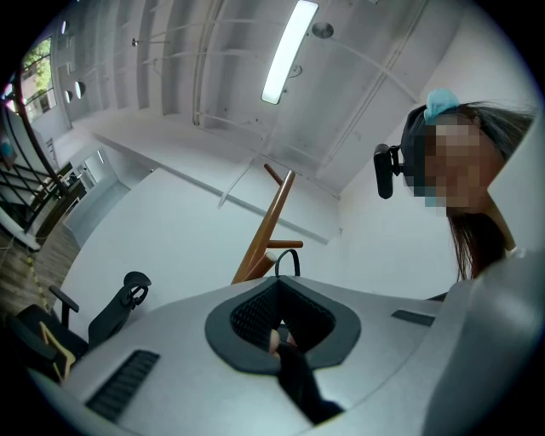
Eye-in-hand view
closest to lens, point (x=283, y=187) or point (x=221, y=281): point (x=283, y=187)
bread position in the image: not in this picture
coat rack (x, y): (x=267, y=225)
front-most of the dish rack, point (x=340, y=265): not in view
